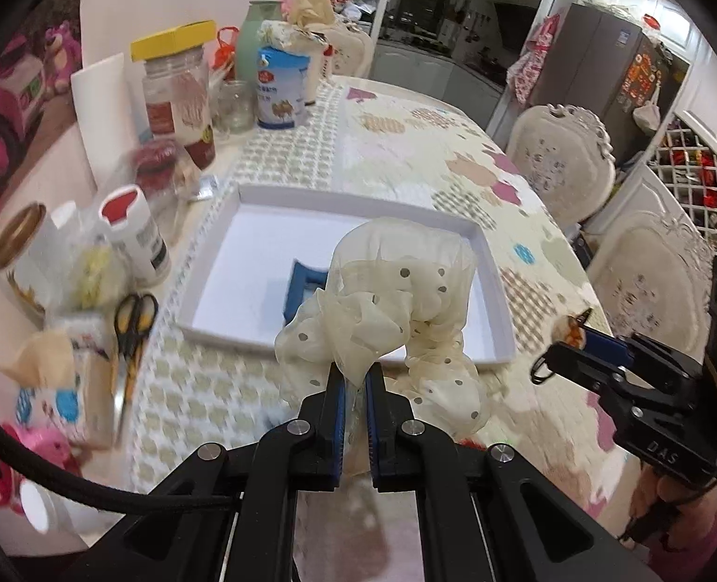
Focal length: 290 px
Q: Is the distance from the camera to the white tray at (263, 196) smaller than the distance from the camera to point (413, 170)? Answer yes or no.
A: yes
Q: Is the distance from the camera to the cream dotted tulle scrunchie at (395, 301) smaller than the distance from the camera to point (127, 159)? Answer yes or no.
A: yes
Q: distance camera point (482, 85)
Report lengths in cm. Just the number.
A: 202.4
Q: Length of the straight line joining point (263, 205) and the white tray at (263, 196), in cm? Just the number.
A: 1.4
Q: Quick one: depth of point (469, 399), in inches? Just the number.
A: 5.0
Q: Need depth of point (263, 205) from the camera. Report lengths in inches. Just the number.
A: 14.3
